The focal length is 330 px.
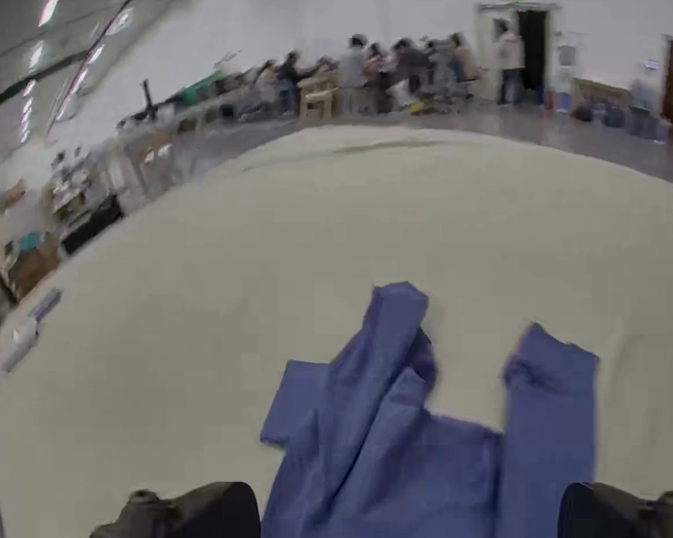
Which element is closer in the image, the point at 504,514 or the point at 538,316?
the point at 504,514

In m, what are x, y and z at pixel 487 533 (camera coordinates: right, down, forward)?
(0.089, 0.166, 0.144)

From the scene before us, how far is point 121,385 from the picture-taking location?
1.149ft

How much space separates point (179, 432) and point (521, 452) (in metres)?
0.310

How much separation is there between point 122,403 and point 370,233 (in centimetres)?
41.7

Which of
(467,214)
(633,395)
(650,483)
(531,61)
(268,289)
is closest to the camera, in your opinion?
(650,483)

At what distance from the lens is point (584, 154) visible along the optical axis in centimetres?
262.6

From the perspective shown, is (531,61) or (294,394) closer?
(294,394)

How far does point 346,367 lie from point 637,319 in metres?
0.334

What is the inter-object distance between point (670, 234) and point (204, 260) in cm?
85.3

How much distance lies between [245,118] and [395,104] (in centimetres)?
367.4

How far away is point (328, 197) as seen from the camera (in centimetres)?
66.6

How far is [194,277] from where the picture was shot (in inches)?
20.31

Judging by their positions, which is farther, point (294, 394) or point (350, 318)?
point (350, 318)

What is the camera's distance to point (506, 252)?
408 mm

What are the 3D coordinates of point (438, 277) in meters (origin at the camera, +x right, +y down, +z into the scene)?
(0.123, 0.008, 0.388)

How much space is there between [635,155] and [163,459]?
185.66 inches

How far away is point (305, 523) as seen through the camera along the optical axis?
177 mm

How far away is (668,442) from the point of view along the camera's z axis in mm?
145

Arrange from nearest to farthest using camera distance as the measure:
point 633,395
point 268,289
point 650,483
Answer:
point 650,483 < point 633,395 < point 268,289

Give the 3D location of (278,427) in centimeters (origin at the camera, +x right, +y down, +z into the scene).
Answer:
(-5.4, 13.1, 25.6)

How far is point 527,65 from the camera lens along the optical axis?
16.635ft

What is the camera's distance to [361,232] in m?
0.516
